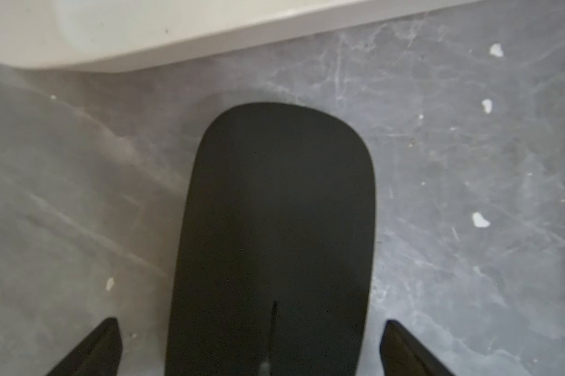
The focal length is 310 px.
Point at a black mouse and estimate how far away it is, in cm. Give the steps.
Pixel: (272, 279)
Edges: (176, 268), (369, 290)
Size in pixels = √((369 − 176)² + (290 − 268)²) = 194 px
True size ≈ 6.3 cm
Distance = focal length × true size / size in pixels = 310 × 6.3 / 194 = 10.1 cm
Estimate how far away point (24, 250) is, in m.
0.103
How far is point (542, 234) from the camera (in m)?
0.104
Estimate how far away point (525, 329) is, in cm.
10.6
